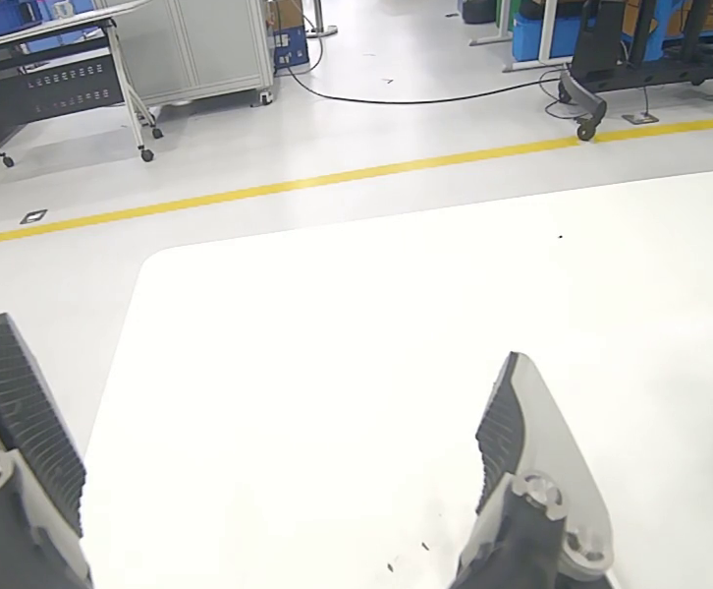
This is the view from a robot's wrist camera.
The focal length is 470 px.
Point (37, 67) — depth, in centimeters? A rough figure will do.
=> 247
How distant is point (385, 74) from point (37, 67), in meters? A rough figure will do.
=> 2.13
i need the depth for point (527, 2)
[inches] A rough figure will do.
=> 134
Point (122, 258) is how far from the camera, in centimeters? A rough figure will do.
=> 192
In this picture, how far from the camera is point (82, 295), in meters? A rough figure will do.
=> 1.75
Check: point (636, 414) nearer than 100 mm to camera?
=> no
